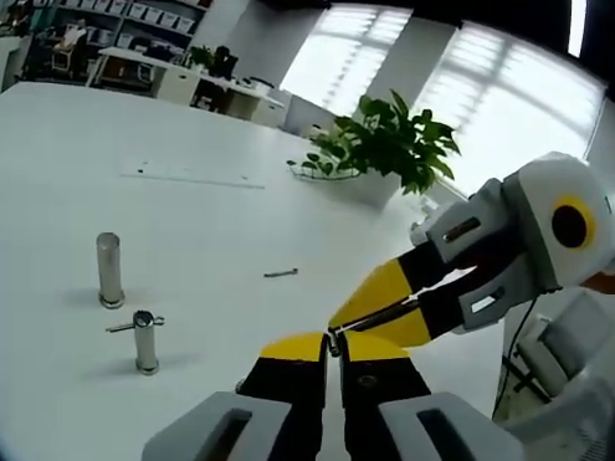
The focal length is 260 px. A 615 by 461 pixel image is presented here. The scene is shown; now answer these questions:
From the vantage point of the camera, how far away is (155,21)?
9.528 feet

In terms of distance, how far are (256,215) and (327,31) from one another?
445.8 cm

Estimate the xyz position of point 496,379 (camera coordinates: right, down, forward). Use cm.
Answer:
(30.4, 25.5, 29.8)

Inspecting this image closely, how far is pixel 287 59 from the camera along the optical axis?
400.9 centimetres

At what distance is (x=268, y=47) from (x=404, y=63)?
330.4 centimetres

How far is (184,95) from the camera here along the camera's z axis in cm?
227.5

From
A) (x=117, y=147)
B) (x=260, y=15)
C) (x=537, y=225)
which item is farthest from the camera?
(x=260, y=15)

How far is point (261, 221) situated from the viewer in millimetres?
415

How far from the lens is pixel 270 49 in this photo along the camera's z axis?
436.9 centimetres

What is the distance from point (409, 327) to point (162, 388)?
6.79 inches

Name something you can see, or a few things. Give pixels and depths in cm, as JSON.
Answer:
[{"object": "loose thin cotter pin", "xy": [275, 275], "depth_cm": 32.1}, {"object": "bare upright steel pin", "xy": [107, 270], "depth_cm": 15.4}]

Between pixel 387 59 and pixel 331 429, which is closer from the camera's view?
pixel 331 429

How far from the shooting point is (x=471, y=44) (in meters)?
1.860

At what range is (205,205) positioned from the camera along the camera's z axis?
1.225 ft

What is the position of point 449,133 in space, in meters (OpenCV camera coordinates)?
(0.422, -0.289, 0.668)

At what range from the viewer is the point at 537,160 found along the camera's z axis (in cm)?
9.6

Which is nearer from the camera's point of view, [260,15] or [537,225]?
[537,225]

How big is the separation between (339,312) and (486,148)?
2.498 m
